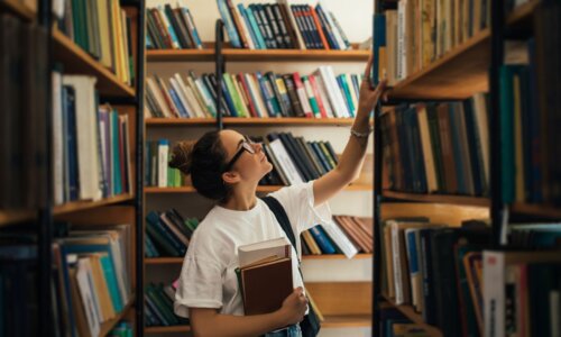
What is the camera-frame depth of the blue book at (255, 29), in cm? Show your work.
Opposite edges: (247, 6), (264, 49)
True size parallel to the image plane ≈ 26.9 cm
Size in pixels = √((264 - 247)² + (49 - 6)²) = 46 px
Focal length ≈ 550 px
Depth = focal length × true size / size in pixels = 550 × 26.9 / 46 = 321.6 cm
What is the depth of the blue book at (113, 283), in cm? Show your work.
Opposite edges: (103, 255), (120, 311)
True size parallel to the image plane ≈ 18.0 cm
Size in pixels = √((120 - 103)² + (311 - 255)²) = 59 px
Depth = focal length × true size / size in pixels = 550 × 18.0 / 59 = 167.8 cm
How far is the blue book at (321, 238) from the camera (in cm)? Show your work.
Opposite edges: (314, 227), (331, 253)
True size parallel to the image plane ≈ 18.9 cm
Size in pixels = √((331 - 314)² + (253 - 227)²) = 31 px
Depth = focal length × true size / size in pixels = 550 × 18.9 / 31 = 335.3 cm
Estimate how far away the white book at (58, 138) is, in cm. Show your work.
Opposite edges: (56, 71), (58, 204)
True size parallel to the image plane ≈ 27.5 cm
Size in pixels = √((58 - 56)² + (204 - 71)²) = 133 px
Depth = focal length × true size / size in pixels = 550 × 27.5 / 133 = 113.7 cm
